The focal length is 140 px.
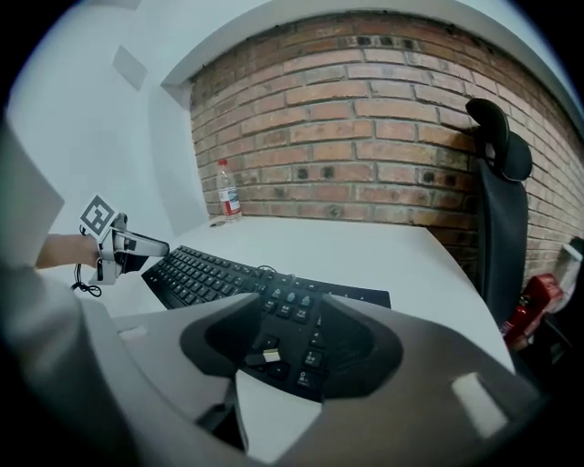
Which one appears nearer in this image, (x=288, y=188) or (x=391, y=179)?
(x=391, y=179)

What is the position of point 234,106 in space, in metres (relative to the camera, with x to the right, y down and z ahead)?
(-0.208, -0.442, 0.380)

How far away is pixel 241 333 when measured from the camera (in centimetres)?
8.1

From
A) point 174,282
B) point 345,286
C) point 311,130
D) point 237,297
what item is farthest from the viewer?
point 311,130

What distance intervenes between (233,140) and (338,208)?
44.4 centimetres

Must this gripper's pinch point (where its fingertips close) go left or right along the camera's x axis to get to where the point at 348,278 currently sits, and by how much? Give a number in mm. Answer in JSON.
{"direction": "right", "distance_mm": 98}

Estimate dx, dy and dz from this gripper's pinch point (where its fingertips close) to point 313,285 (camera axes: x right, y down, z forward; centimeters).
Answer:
(3.5, 2.0, 6.2)

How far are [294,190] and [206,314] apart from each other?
415mm

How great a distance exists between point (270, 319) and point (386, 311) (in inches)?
4.47

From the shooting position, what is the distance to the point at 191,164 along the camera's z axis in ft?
1.728

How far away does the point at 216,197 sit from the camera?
577 millimetres

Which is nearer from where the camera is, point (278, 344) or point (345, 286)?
point (278, 344)

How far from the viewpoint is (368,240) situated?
30.3 cm

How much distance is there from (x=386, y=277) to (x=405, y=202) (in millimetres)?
264

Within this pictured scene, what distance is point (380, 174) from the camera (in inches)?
12.90

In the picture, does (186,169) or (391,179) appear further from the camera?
(186,169)

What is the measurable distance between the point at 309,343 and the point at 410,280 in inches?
7.54

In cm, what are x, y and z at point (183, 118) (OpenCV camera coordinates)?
(-49.4, -50.8, 43.2)

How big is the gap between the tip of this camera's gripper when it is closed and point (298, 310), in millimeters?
52

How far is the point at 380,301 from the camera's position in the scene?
0.436 ft

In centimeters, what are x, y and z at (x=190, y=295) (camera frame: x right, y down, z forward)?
(-14.9, 9.8, 16.4)

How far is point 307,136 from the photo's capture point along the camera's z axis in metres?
0.355

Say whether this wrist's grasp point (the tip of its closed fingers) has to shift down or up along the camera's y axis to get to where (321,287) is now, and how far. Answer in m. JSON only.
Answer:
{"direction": "down", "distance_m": 0.021}

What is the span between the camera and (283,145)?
389mm

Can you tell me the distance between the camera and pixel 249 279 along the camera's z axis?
0.619 feet

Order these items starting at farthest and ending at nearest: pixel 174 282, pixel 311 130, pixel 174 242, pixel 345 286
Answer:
pixel 174 242 > pixel 311 130 > pixel 174 282 > pixel 345 286

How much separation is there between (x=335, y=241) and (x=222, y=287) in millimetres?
253
